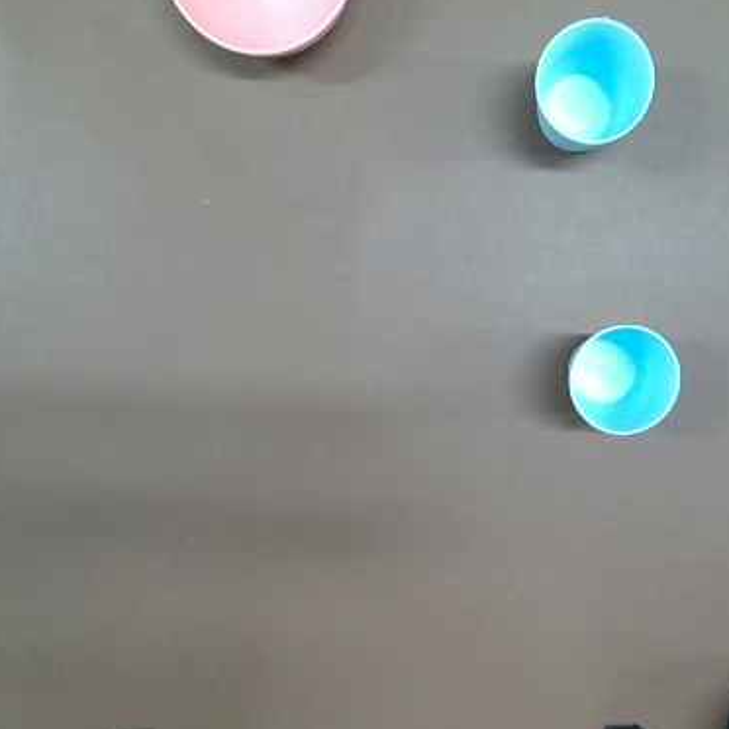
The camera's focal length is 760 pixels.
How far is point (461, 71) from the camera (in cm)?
56.1
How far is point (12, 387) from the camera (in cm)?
62.5
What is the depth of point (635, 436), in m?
0.61
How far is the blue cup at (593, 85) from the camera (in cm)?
51.5
